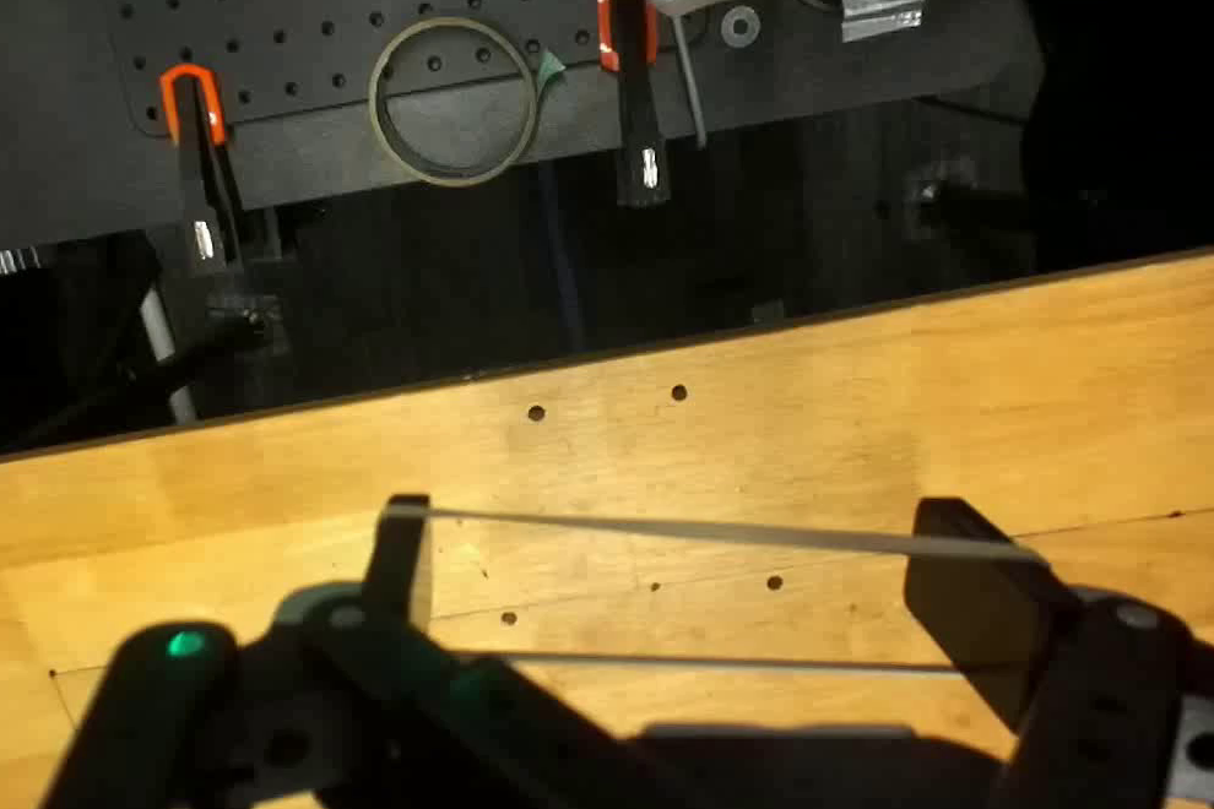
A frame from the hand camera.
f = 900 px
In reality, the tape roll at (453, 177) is 9.7 cm wide.
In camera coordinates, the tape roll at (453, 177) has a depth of 51.4 cm.
